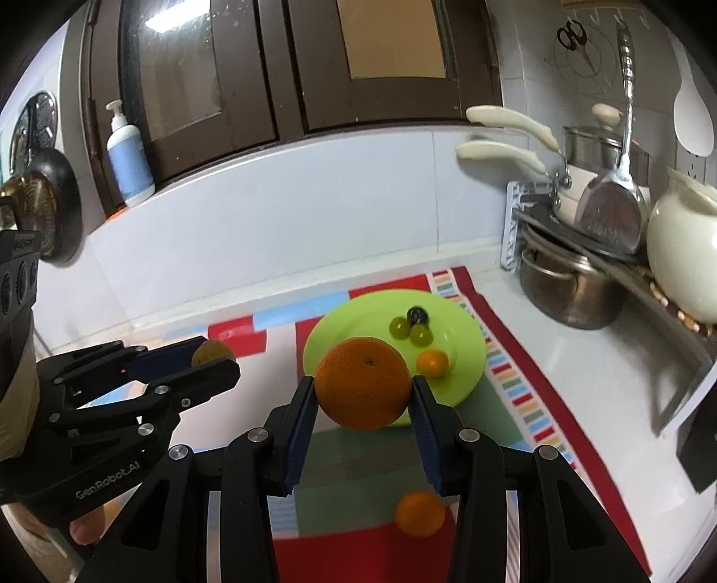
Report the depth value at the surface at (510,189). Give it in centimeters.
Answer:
36.0 cm, roughly.
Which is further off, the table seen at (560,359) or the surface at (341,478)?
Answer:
The table seen at (560,359) is further away.
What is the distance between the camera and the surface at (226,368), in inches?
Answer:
Approximately 5.2 in.
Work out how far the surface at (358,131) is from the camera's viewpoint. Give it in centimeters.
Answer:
It's roughly 35.4 cm from the lens.
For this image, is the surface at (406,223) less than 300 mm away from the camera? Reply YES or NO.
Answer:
NO
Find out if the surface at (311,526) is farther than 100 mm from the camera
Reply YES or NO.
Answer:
YES
